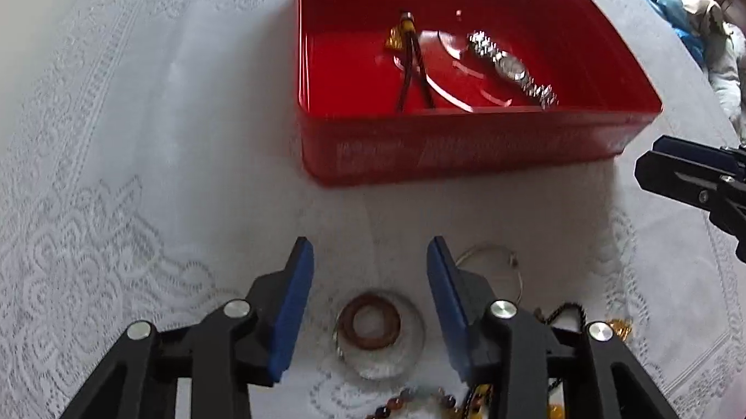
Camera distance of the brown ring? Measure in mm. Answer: About 163mm
